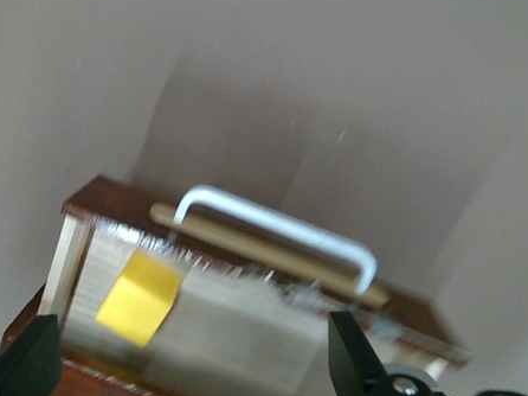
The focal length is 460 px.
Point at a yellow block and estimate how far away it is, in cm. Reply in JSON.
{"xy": [139, 304], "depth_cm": 37.7}
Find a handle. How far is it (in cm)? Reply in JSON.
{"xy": [246, 211], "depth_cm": 37.6}
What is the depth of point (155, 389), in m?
0.413
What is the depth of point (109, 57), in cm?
49.4
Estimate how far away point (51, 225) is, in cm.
55.8
